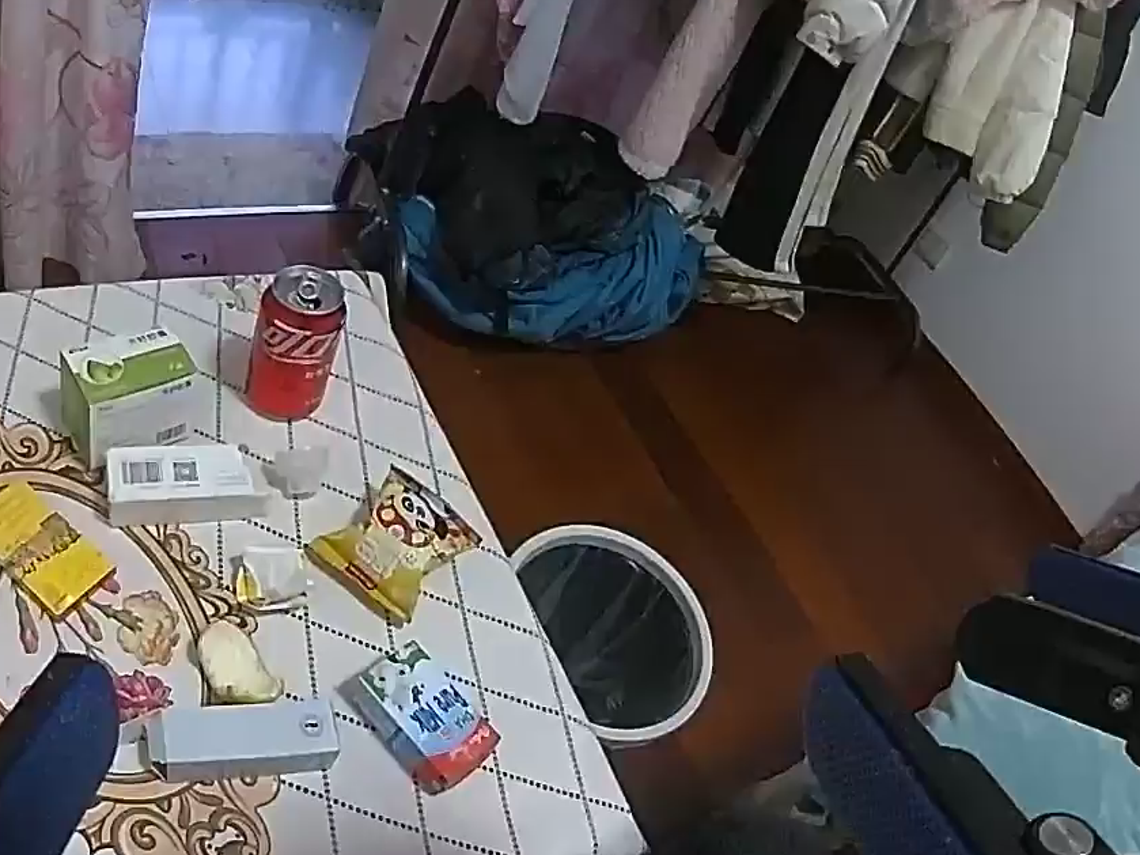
Straight-line distance, the green box at pixel 127,379 to the yellow snack bag at pixel 396,543?
Answer:
Approx. 21.4 cm
Need depth of the red cola can at pixel 296,343 from the camera.
Answer:
Approx. 59.3 cm
What distance separates the red cola can at pixel 296,343 from the round bin at pixel 617,631?
Answer:
Approx. 55.1 cm
Which of these is closer to the viewer: the round bin at pixel 617,631 or the yellow pack at pixel 38,547?
Answer:
The yellow pack
3 cm: is the red cola can at pixel 296,343 wider than that?
Answer:
Yep
How far would I have to move to get from the milk pouch at pixel 425,712 to the grey-blue box at pixel 246,740 in a straight line?
Answer:
Approx. 11.1 cm
closer one? the white box at pixel 185,481 / the grey-blue box at pixel 246,740
Answer:
The grey-blue box
